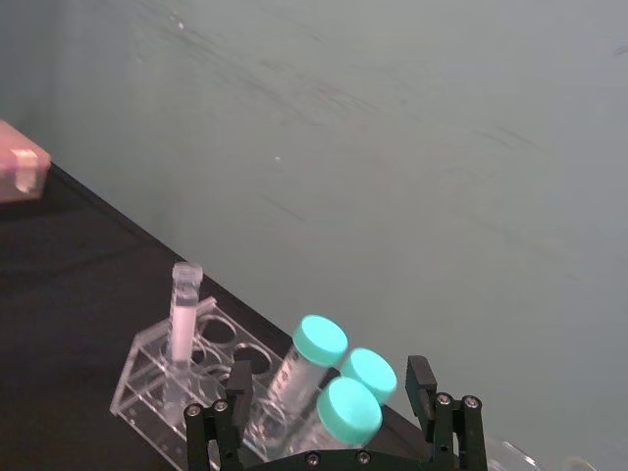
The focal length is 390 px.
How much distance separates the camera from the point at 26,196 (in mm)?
418

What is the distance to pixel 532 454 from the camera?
71.9 cm

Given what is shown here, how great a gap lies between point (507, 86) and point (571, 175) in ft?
0.552

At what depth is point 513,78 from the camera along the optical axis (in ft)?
1.941

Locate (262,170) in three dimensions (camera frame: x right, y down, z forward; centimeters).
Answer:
(-10.3, -13.6, 79.6)

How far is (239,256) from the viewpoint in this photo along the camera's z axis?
0.868 meters

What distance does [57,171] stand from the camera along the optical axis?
49.5cm

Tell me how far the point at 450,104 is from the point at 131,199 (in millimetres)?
751

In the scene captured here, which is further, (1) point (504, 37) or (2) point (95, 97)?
(2) point (95, 97)

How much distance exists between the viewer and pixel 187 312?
25.2 centimetres

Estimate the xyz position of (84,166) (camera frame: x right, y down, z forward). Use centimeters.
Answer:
(-58.0, -17.9, 97.6)

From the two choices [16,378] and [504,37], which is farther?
[504,37]

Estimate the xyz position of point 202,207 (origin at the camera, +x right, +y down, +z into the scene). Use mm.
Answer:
(-249, -66, 873)

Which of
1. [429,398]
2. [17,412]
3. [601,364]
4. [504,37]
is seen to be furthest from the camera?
[601,364]

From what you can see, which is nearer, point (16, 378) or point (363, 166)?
point (16, 378)

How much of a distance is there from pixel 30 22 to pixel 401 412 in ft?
4.089

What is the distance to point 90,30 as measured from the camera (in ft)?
2.848

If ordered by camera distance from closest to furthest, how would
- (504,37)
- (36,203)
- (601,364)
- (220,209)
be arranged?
(36,203), (504,37), (601,364), (220,209)

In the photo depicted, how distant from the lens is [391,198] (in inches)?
27.90

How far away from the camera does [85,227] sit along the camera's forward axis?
1.420ft

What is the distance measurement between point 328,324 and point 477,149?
497 millimetres

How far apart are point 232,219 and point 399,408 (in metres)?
0.541

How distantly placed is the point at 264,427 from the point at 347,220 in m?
0.519
